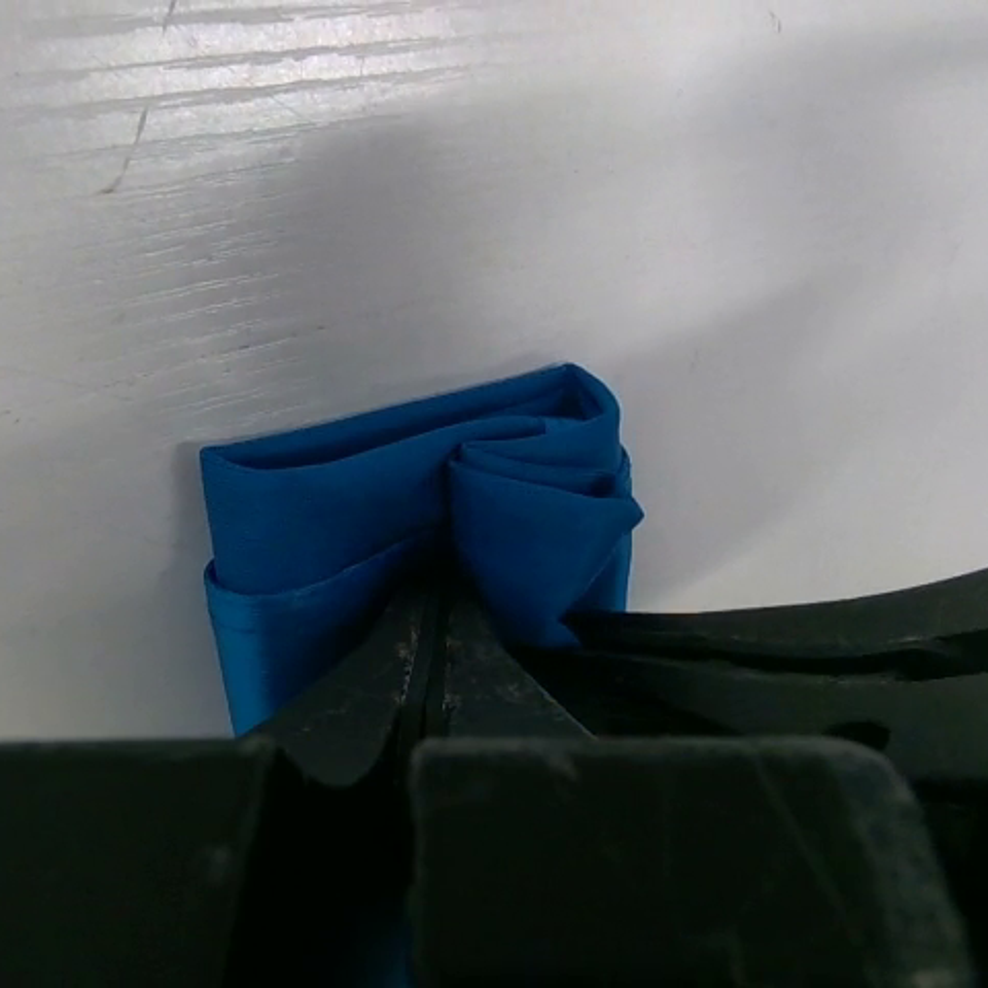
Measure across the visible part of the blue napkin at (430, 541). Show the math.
Physical size ~ 7.4 cm
Endpoints: (209, 593), (630, 495)
Apparent size = sqrt((630 - 209)**2 + (593 - 495)**2) = 432 px
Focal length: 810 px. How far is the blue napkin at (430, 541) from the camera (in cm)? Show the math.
Depth = focal length * physical size / apparent size = 810 * 7.4 / 432 = 13.9 cm
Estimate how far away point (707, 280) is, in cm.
16.7
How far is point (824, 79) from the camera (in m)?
0.166
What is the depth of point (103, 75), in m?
0.100
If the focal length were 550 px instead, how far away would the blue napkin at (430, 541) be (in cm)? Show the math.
Depth = focal length * physical size / apparent size = 550 * 7.4 / 432 = 9.4 cm
